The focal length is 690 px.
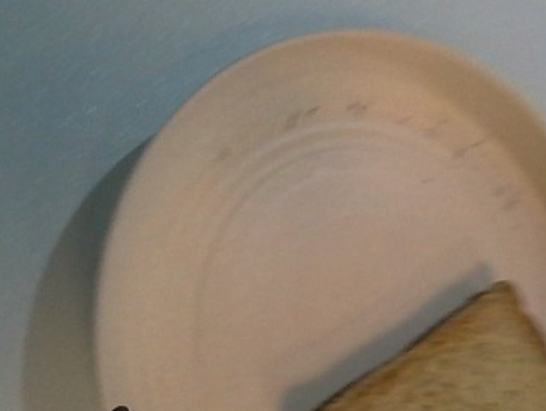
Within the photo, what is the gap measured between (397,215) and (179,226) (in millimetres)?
94

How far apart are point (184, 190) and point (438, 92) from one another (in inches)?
4.49

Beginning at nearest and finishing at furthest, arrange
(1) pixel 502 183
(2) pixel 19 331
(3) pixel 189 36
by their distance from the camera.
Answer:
(2) pixel 19 331 → (3) pixel 189 36 → (1) pixel 502 183

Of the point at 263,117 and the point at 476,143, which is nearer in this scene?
the point at 263,117

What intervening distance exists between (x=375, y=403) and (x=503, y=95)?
0.447 feet

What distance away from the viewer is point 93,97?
0.248 meters

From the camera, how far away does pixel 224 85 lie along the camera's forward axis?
24.1 centimetres

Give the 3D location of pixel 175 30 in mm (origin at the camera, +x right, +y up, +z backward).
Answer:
(-34, 63, -266)

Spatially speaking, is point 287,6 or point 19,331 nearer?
point 19,331

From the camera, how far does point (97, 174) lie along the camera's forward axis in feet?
0.788

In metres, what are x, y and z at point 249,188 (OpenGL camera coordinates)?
(-0.008, 0.006, -0.251)

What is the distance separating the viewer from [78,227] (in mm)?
233

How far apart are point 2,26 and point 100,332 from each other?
10.8 cm

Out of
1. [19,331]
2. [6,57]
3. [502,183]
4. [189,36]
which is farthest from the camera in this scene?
[502,183]

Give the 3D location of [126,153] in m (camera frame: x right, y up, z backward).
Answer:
(-0.049, 0.017, -0.246)

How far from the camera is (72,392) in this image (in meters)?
0.218

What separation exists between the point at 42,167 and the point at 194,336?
73mm

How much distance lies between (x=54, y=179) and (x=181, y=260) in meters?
0.048

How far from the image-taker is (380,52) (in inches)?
10.46

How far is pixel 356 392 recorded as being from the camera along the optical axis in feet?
0.762

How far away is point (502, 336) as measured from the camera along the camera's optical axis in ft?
0.834

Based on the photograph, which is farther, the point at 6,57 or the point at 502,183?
the point at 502,183

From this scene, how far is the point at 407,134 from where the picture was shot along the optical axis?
0.944ft
